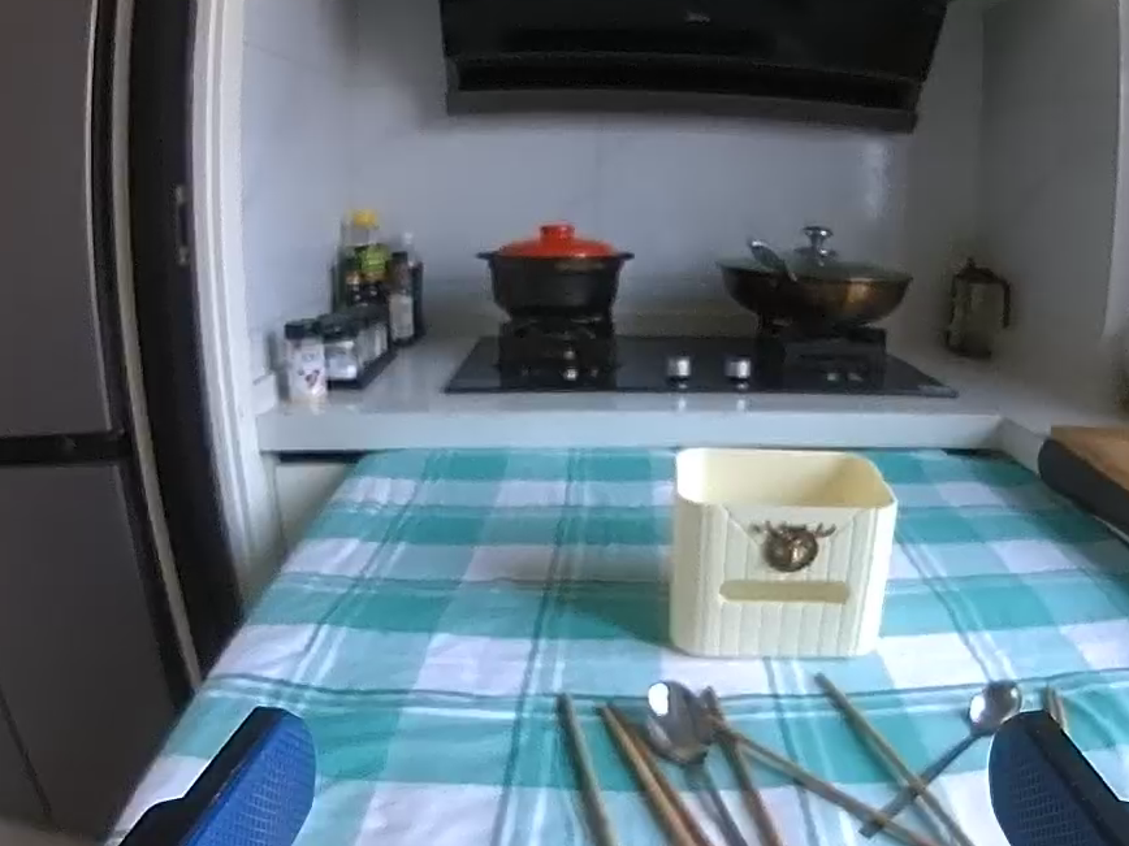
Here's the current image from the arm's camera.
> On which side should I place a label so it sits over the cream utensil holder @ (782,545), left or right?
right
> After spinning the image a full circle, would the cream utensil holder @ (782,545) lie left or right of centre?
right
